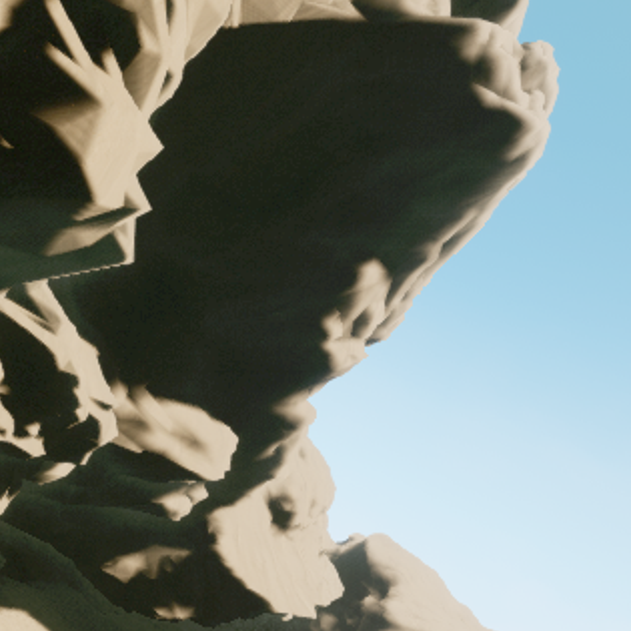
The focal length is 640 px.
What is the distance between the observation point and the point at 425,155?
26548mm

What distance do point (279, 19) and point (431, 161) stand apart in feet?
31.6

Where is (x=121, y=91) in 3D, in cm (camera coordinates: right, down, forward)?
(-283, -323, 914)

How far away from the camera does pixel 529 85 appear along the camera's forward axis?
29.0 m

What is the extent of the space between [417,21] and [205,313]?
13837 mm

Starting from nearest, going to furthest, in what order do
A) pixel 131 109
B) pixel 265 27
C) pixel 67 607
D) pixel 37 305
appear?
pixel 131 109, pixel 37 305, pixel 265 27, pixel 67 607

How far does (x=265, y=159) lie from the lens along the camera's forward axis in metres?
23.7

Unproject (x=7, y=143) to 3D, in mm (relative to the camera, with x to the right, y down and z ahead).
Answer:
(-3655, -2029, 7351)

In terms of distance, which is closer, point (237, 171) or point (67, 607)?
point (237, 171)

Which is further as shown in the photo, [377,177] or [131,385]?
[377,177]

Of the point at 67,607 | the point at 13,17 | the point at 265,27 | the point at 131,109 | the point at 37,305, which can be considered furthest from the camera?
the point at 67,607

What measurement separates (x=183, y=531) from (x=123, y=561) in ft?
12.4

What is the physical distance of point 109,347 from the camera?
22946 mm

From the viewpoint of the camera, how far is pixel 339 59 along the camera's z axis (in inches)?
895

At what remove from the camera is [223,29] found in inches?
709

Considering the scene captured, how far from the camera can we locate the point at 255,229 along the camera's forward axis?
2496 centimetres

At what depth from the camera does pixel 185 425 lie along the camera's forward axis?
82.0 ft

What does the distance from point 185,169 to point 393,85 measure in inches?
327

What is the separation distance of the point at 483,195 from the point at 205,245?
1346 centimetres

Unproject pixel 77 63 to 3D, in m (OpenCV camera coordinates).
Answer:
(-3.23, -3.39, 8.48)

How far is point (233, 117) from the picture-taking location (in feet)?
71.6

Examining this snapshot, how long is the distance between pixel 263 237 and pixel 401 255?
27.9 ft

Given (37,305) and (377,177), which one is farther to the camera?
(377,177)
